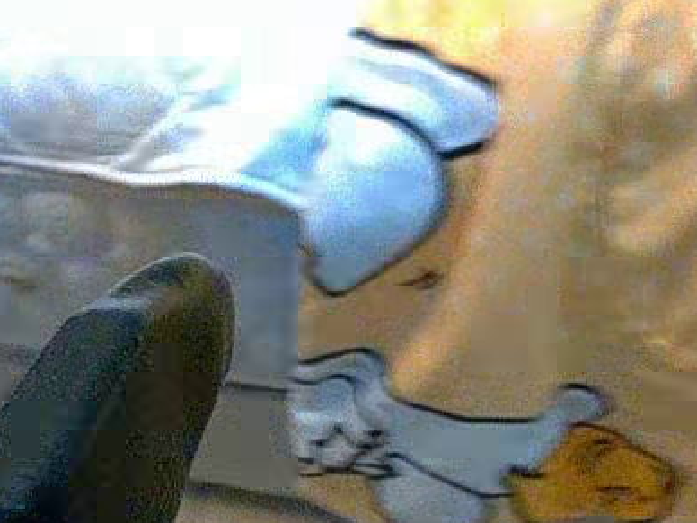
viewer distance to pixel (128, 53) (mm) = 423
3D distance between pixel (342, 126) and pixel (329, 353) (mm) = 149
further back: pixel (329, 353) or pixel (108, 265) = pixel (108, 265)
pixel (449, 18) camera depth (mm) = 355
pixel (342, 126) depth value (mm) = 371
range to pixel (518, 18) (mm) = 340
